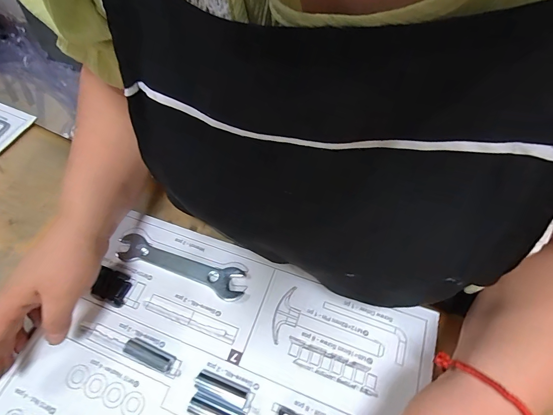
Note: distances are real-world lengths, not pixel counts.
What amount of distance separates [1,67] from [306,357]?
2.407 metres

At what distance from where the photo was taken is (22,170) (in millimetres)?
440

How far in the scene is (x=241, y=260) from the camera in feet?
1.160

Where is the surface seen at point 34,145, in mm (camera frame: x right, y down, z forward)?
(-355, -91, 455)

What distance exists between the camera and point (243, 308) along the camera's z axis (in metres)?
0.331

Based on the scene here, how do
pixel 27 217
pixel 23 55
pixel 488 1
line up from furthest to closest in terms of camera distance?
pixel 23 55, pixel 27 217, pixel 488 1

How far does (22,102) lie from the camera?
162.4 centimetres

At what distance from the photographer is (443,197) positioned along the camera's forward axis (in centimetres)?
16.9

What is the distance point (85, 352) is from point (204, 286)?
0.128 m

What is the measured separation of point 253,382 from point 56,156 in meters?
0.400

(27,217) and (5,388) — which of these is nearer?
(5,388)

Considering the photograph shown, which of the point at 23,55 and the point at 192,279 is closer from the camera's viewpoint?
the point at 192,279

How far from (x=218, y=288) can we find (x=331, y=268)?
15.7 cm

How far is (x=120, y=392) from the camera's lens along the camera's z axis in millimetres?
290

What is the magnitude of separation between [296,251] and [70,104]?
72.57 inches

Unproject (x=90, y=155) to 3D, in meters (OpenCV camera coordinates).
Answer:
(-0.179, -0.050, 0.300)

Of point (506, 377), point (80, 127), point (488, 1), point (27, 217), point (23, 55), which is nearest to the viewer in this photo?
point (488, 1)

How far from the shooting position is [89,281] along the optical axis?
283 millimetres

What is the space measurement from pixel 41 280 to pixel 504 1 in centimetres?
34.2

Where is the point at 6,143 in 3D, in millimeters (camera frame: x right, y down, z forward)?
(-401, -95, 459)

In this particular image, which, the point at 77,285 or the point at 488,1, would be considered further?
the point at 77,285

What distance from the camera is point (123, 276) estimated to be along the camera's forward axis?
34.5 centimetres

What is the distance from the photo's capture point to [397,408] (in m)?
0.284
